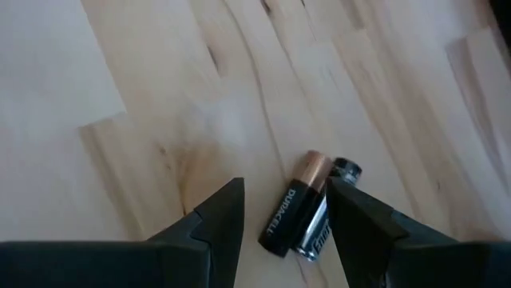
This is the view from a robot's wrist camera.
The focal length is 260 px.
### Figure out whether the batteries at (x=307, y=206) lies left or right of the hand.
Going by the photo, right.

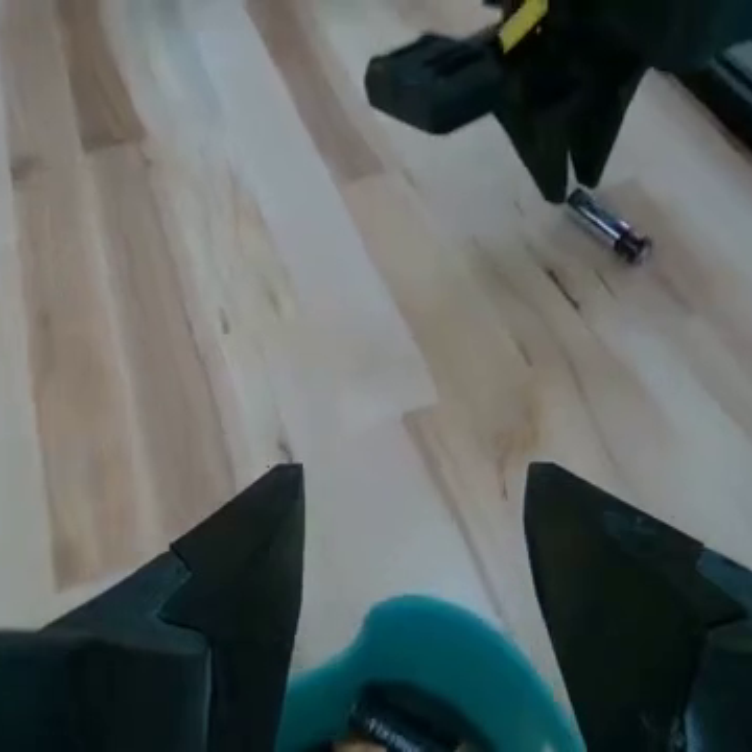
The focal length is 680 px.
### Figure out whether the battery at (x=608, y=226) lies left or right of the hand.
Going by the photo, right.

